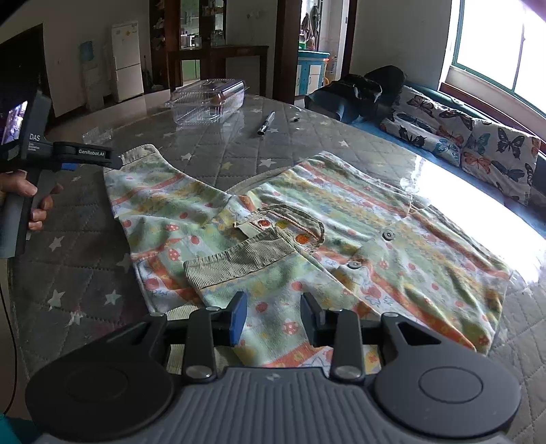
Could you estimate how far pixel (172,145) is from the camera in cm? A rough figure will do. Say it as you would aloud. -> Forty-two centimetres
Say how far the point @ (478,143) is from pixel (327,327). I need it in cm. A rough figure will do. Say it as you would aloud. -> One hundred eighty-four centimetres
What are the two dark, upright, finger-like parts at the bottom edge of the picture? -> Gripper fingers
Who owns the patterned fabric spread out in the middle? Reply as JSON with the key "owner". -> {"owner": "cannot tell from the photo"}
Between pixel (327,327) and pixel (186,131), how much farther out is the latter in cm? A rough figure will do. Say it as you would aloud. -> Thirty-eight centimetres
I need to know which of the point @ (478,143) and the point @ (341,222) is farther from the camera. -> The point @ (478,143)
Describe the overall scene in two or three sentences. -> A piece of patterned fabric or clothing is spread over a dark grey surface with a small printed motif, with black gripper fingers in the foreground. At the left, a hand holds a black handheld device. Behind are a window, a doorway and some wooden furniture.
